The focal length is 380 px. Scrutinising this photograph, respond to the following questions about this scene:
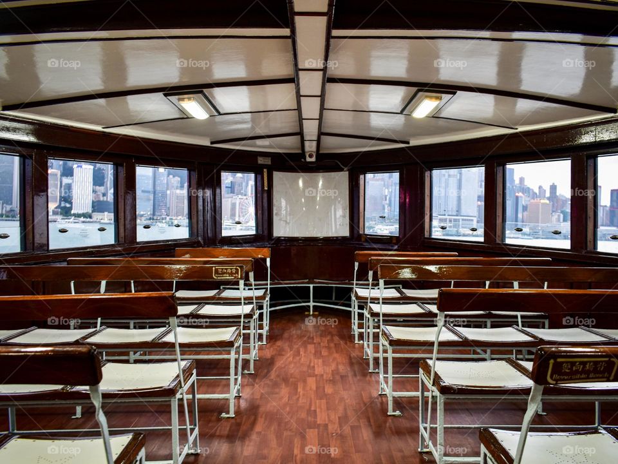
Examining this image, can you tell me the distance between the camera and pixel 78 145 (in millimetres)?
3941

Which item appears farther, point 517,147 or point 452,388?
point 517,147

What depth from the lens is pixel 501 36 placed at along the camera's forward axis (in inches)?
78.9

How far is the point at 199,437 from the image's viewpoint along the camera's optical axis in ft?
7.58

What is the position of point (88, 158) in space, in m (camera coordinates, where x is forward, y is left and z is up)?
(4.14, 2.43, 0.81)

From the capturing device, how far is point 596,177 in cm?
367

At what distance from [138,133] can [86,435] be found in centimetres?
333

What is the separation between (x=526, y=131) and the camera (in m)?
4.07

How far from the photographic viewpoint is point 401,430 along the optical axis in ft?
7.79

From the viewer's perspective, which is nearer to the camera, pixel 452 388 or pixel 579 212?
pixel 452 388

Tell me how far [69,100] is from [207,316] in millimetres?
2146

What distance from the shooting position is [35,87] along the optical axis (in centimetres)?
285

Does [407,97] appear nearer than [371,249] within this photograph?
Yes

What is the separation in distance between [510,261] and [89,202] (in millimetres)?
4357

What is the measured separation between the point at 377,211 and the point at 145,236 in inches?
129

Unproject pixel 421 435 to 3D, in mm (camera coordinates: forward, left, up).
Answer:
(2158, -650, -1168)

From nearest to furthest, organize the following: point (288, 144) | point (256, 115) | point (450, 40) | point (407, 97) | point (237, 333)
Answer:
point (450, 40)
point (237, 333)
point (407, 97)
point (256, 115)
point (288, 144)

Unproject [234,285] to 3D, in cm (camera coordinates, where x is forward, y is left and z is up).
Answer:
(471, 94, -67)

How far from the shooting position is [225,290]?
3.89 meters

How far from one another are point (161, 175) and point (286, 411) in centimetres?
353

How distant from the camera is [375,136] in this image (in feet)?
16.0

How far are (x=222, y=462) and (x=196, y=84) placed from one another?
101 inches

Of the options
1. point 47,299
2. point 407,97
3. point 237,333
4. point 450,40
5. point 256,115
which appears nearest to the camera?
point 47,299
